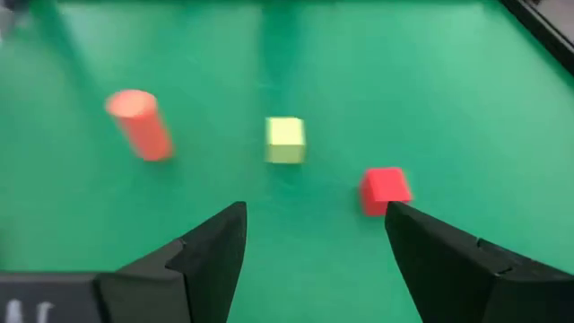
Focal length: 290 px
The cube at (285, 133) sits on which side of the fingers, left or right?
Pretty sure it's left.
How much does the wrist need to advance for the fingertips to be even with the cube at (285, 133)?
14.8 centimeters in the pointing direction.
